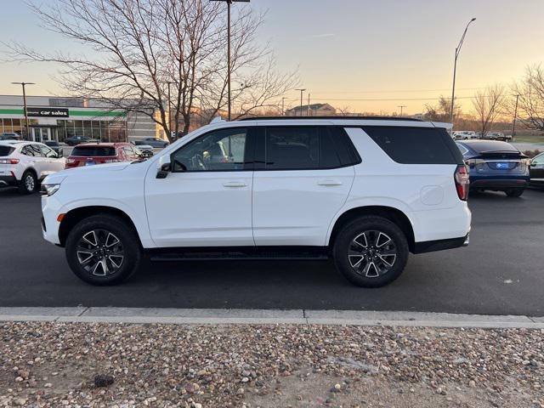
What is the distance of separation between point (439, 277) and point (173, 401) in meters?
3.79

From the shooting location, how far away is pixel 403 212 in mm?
4660

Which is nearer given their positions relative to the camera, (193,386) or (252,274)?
(193,386)

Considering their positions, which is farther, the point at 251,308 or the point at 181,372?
the point at 251,308

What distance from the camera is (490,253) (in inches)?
249

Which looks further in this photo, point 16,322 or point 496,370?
point 16,322

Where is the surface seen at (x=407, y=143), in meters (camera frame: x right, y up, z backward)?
(1.55, 0.69, -4.75)

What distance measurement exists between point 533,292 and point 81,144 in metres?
12.4

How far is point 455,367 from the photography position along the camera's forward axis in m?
3.01

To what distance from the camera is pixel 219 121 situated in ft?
16.0

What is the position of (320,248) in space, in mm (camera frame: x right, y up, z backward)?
(561, -512, -4781)

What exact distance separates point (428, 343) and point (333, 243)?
1.68 metres

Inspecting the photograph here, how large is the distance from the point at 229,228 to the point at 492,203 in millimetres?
9076

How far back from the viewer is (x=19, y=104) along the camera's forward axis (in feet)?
194

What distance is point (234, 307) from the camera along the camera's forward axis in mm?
4309

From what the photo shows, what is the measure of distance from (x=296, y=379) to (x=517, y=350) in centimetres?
179

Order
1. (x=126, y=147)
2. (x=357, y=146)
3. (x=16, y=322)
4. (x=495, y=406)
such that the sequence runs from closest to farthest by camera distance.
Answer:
(x=495, y=406) → (x=16, y=322) → (x=357, y=146) → (x=126, y=147)

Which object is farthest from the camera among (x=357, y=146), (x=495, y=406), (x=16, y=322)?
(x=357, y=146)

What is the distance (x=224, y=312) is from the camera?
415 cm

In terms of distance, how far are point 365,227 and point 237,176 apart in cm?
153

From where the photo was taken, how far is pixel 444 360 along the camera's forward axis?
10.2 ft

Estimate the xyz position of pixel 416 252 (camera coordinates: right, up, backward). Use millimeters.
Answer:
(1689, -570, -4855)

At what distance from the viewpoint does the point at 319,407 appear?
2.56 m
